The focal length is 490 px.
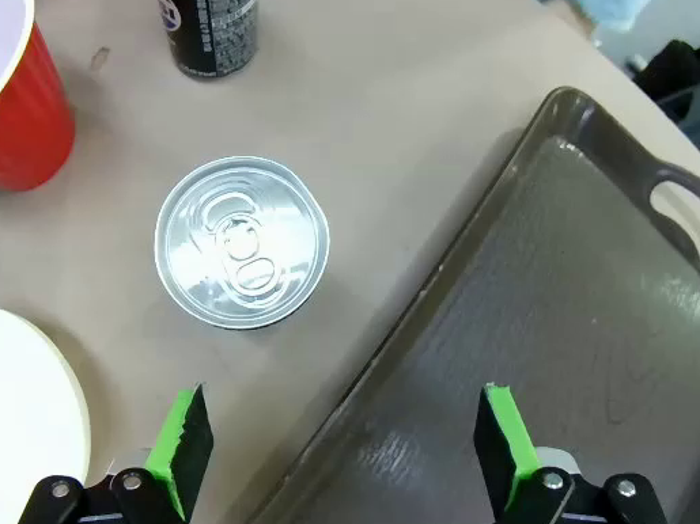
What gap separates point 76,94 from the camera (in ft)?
0.827

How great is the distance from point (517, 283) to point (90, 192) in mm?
244

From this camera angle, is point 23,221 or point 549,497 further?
point 23,221

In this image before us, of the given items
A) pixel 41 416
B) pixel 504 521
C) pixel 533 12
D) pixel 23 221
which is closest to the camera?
pixel 504 521

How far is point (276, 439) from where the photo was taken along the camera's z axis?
0.781 ft

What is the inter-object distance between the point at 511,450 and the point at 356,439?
5.91 inches

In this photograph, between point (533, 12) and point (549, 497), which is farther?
point (533, 12)

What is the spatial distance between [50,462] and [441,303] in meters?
0.208

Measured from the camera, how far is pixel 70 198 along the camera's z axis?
24.2cm

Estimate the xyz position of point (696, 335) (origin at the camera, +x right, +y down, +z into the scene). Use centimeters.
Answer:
(24.5, 5.2, 28.6)

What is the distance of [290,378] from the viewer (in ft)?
0.803

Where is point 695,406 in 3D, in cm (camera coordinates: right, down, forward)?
(24.3, 10.1, 27.7)

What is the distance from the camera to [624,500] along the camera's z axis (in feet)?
0.267

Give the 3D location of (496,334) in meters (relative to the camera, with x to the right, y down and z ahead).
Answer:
(0.081, 0.040, 0.262)

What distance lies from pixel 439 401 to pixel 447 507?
0.198 feet

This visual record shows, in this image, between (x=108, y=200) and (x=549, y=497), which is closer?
(x=549, y=497)

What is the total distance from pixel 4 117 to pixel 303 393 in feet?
0.624

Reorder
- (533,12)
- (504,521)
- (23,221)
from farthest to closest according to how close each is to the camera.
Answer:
(533,12) > (23,221) > (504,521)

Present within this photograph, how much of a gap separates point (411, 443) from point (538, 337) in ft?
0.307

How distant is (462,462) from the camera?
24.6cm

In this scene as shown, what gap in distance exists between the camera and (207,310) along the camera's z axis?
135 millimetres

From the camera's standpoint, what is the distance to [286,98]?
0.886ft

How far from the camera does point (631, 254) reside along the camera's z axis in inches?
11.26
